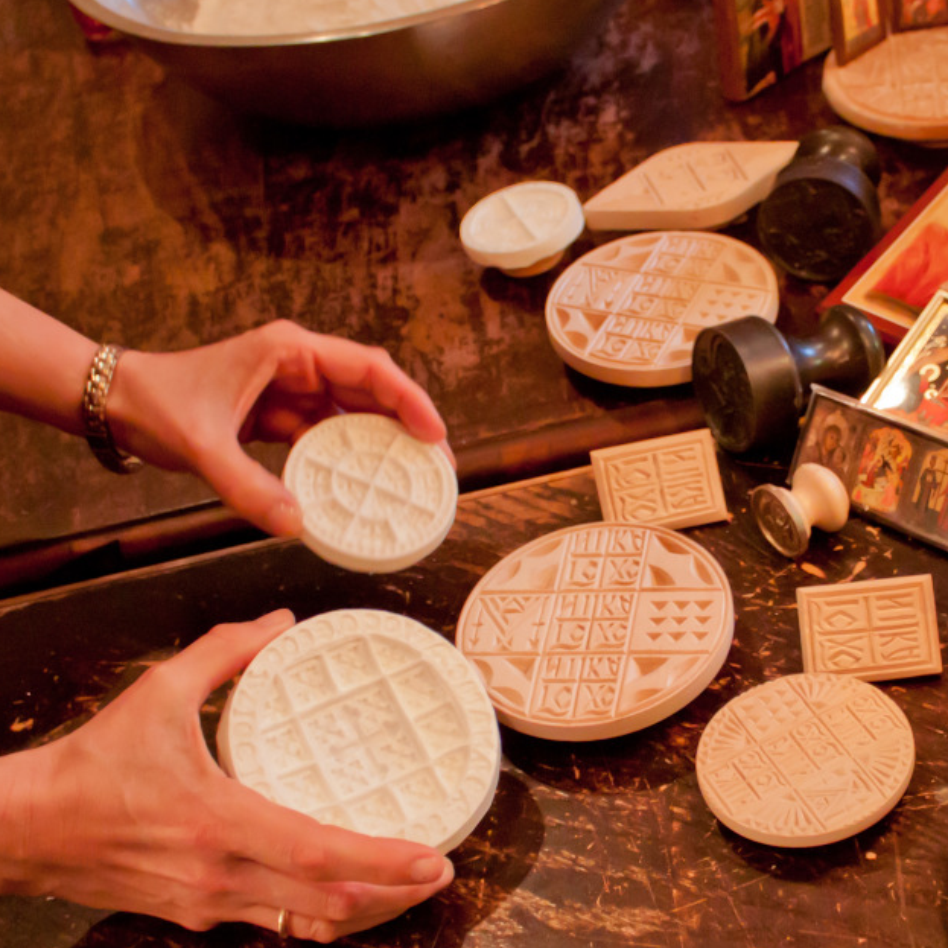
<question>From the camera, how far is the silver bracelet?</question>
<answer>873 millimetres</answer>
